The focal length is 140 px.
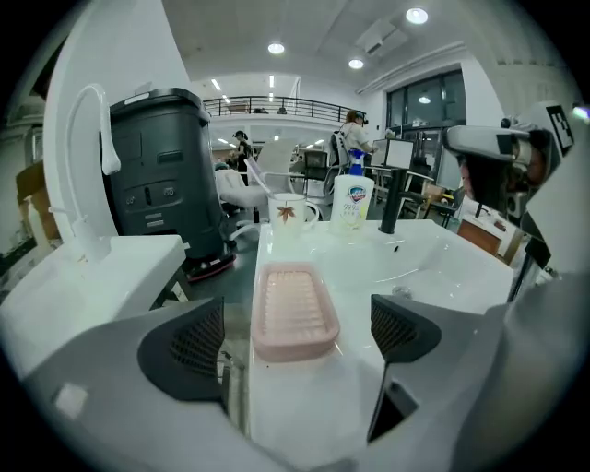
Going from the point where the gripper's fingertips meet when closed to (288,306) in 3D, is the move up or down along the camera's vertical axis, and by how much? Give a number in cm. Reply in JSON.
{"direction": "down", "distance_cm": 2.5}

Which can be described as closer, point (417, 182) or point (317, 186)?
point (417, 182)

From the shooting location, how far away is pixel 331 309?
13.5cm

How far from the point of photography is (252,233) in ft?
4.096

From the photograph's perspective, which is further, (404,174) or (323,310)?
(404,174)

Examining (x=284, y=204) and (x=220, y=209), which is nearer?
(x=284, y=204)

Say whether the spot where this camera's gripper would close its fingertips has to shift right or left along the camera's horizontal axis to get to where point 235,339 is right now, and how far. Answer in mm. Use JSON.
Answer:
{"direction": "left", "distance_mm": 275}

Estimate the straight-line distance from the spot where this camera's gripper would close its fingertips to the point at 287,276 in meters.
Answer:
0.075

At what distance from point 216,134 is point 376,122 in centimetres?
639.8

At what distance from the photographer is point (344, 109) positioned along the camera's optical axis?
14.814 feet

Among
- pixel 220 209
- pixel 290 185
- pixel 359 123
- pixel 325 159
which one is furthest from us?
pixel 325 159

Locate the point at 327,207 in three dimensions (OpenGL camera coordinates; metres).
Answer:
(0.525, 0.448, -2.341)

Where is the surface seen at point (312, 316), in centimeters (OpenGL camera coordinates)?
(1.6, -8.6, -13.2)

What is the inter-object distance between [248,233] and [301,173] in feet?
7.779

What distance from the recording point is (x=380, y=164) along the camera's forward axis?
1.908m

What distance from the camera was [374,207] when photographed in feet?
8.252

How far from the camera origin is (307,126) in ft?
14.867

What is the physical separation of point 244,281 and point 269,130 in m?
5.815

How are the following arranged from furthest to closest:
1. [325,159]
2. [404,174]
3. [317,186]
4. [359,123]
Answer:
[317,186], [325,159], [359,123], [404,174]

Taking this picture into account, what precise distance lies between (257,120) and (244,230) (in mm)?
5167

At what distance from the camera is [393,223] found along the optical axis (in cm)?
34.4

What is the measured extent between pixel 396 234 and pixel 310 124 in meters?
5.887

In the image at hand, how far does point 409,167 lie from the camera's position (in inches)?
58.67

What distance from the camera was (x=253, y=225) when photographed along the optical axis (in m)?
1.117

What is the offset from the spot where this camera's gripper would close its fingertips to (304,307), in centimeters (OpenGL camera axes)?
(0.0, -2.7, -3.1)

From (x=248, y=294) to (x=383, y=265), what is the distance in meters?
0.687

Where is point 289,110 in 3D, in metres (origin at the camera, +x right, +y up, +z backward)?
(-0.321, 4.879, -4.414)
